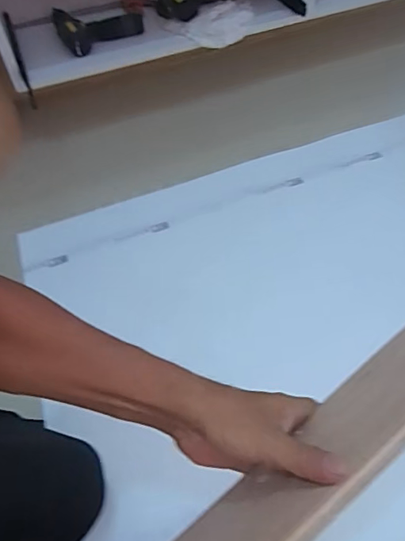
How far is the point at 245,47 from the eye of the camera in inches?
50.39

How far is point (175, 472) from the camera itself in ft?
2.38

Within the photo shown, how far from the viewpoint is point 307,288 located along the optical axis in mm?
1018

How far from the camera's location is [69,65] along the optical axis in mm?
952

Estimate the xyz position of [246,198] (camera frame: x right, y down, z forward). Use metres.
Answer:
(0.097, -0.166, 1.019)

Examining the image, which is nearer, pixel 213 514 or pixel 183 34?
pixel 213 514

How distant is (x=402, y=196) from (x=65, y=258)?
2.423ft

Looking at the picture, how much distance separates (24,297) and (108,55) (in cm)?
77.2

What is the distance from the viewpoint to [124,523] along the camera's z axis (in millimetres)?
702

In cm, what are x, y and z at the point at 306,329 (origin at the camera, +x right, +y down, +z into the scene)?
(22.0, 11.2, 102.1)

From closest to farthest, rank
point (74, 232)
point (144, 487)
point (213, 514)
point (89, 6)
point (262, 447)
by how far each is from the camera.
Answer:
point (262, 447)
point (213, 514)
point (144, 487)
point (74, 232)
point (89, 6)

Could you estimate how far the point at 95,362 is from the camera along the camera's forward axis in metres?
0.39

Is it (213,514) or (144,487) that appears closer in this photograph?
(213,514)

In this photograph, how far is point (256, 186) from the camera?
102.2cm

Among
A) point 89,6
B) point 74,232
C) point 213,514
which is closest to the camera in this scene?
point 213,514

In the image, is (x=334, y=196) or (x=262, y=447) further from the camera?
(x=334, y=196)

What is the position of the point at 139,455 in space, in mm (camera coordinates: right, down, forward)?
(-89, 254, 734)

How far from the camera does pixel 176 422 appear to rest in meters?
0.40

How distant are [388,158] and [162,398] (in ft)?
2.97

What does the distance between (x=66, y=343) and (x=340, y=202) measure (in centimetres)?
78.6

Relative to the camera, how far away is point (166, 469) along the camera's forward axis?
2.385 feet

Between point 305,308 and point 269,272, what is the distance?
10.6 centimetres

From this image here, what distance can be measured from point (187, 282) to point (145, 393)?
0.63m
